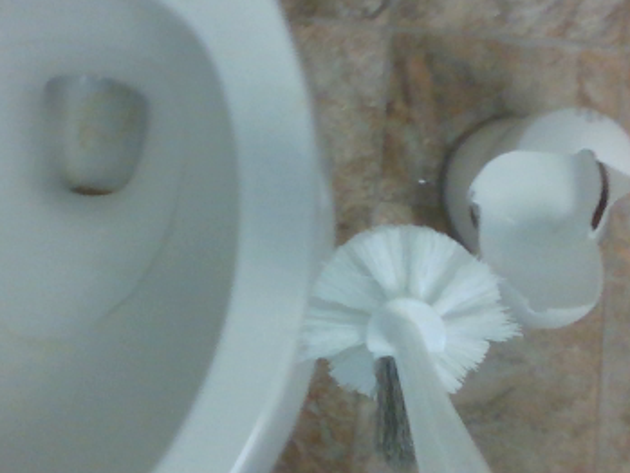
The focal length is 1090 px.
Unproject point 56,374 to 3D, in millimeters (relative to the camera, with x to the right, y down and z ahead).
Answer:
(-168, 90, 708)

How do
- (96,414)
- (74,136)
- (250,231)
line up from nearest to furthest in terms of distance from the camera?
(250,231), (96,414), (74,136)

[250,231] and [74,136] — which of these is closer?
[250,231]

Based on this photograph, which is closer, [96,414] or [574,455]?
[96,414]

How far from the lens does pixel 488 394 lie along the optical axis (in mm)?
899

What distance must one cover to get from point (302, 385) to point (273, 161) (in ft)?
0.386

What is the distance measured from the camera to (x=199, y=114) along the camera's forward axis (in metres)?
0.654

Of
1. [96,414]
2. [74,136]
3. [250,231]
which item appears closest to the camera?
[250,231]

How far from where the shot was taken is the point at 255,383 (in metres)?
0.542

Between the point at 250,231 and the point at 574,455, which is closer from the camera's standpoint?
the point at 250,231

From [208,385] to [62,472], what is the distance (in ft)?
0.452

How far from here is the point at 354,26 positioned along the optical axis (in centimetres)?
93.1

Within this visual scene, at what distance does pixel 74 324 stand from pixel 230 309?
227mm

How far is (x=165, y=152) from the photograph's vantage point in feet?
2.525

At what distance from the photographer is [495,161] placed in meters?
0.790

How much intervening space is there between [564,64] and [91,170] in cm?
40.2

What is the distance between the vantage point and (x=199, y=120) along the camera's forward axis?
2.164ft

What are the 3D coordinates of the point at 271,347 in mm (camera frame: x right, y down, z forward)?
(-22, 55, 544)

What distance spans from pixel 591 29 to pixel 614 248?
18.3cm

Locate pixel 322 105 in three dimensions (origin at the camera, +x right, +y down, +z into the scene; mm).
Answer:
(6, -111, 924)

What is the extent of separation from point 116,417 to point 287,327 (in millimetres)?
160

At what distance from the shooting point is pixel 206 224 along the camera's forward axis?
654 mm

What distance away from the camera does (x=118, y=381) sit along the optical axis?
675mm
